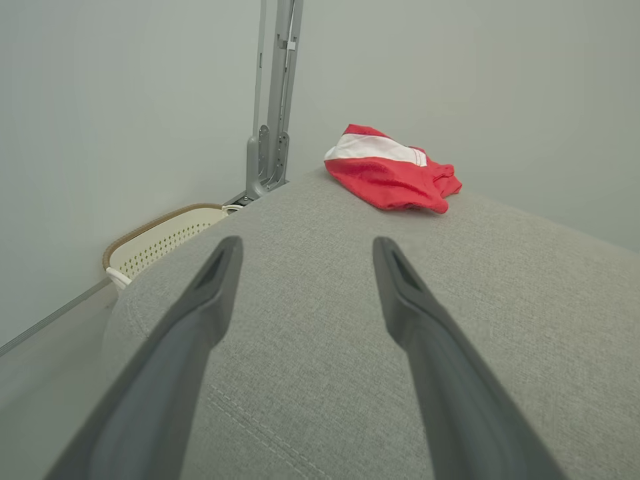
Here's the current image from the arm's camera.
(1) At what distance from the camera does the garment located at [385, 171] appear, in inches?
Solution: The garment located at [385, 171] sits about 17.5 in away.
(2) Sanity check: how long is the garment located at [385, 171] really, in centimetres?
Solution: Looks like 17.2 cm.
